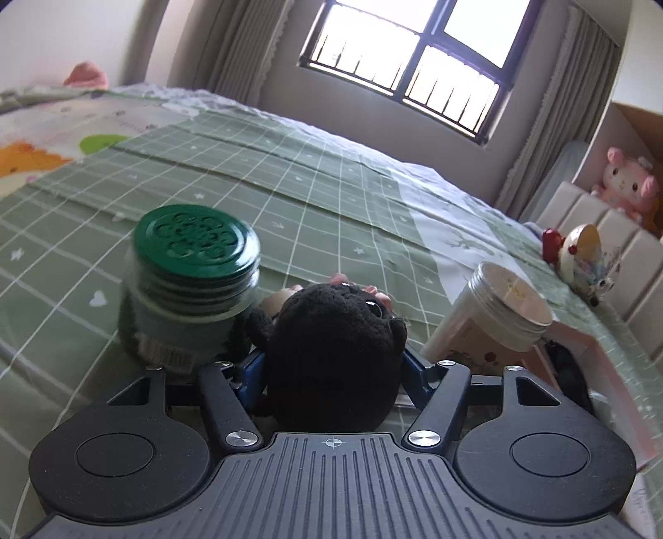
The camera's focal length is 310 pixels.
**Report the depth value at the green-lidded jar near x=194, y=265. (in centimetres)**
12 cm.

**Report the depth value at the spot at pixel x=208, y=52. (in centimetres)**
149 cm.

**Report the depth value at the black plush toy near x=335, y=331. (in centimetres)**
11 cm.

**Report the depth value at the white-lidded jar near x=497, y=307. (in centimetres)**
18 cm.

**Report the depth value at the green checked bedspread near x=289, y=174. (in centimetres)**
50 cm.

